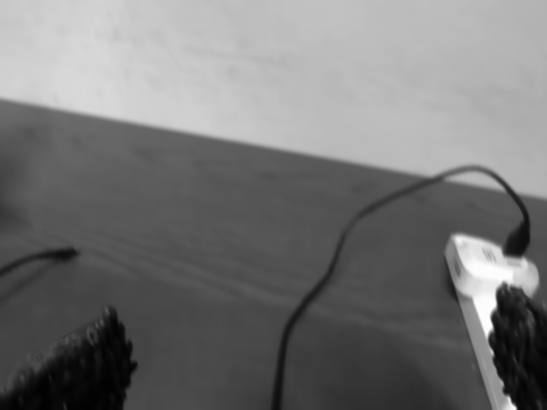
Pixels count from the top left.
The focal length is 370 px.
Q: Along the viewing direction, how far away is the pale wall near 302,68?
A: The camera is separated from the pale wall near 302,68 by 552 millimetres.
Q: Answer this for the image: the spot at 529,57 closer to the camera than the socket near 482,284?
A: No
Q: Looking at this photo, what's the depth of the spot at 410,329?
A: Measured from the camera, the spot at 410,329 is 317 millimetres away.
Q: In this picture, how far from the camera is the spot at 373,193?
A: The spot at 373,193 has a depth from the camera of 525 millimetres.
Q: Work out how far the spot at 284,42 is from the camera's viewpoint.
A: The picture puts the spot at 284,42 at a depth of 540 millimetres.
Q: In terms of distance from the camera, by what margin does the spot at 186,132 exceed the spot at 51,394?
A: Seen from the camera, the spot at 186,132 lies further off than the spot at 51,394 by about 586 millimetres.
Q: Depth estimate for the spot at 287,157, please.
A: The spot at 287,157 is at a depth of 604 millimetres.
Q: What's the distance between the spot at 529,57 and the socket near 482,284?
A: The direct distance between the spot at 529,57 and the socket near 482,284 works out to 351 millimetres.
